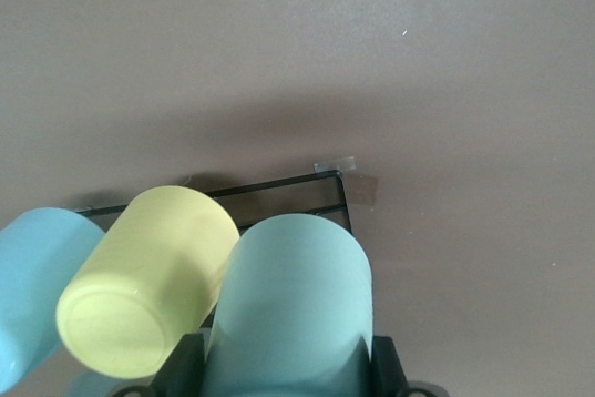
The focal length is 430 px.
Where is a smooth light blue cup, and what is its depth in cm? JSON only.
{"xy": [285, 393], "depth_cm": 11.4}
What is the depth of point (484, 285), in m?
0.356
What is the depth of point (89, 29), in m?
0.297
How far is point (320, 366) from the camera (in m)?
0.120
